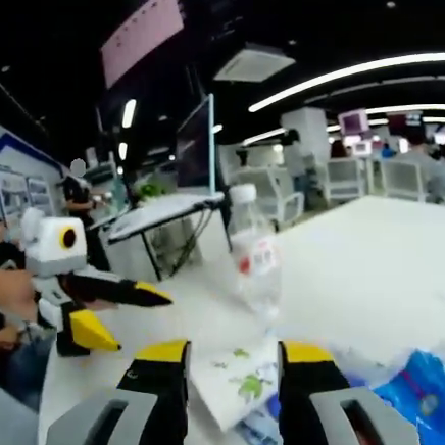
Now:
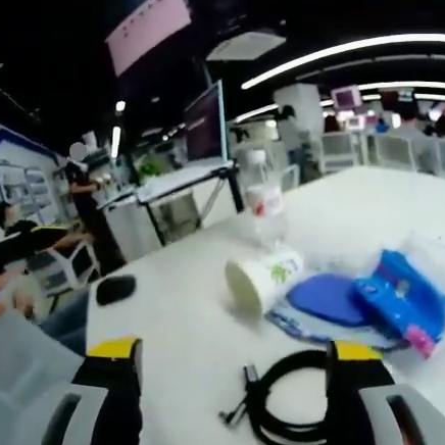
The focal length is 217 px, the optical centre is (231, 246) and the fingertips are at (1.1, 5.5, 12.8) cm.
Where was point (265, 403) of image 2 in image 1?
out of view
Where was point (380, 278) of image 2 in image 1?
[401, 386]
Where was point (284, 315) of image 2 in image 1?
[258, 430]
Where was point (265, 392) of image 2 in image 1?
out of view
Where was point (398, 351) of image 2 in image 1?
out of view
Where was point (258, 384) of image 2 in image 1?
out of view
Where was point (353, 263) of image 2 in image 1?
[364, 344]
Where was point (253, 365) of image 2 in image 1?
out of view
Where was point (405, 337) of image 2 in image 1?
out of view
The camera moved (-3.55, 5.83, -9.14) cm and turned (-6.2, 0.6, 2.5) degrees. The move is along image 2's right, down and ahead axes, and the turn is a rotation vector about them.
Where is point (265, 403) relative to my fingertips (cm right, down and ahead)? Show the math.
Same point in image 1: out of view, so can't triangulate
Estimated depth ≈ 15.2 cm
Right of the camera ≈ 3.1 cm
Down from the camera ≈ 13.8 cm
Offset = (right, down, depth) - fingertips = (3.1, 13.8, 15.2) - (1.1, 5.5, 12.8) = (2.0, 8.3, 2.4) cm
Would closing now pinch that exact spot? no
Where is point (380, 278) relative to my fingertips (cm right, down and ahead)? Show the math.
Same point in image 1: (401, 386)
Lens distortion: too large to triangulate
Estimated depth ≈ 20.8 cm
Right of the camera ≈ 17.4 cm
Down from the camera ≈ 3.7 cm
Offset = (right, down, depth) - fingertips = (17.4, 3.7, 20.8) - (1.1, 5.5, 12.8) = (16.3, -1.8, 8.0) cm
Would closing now pinch that exact spot? no
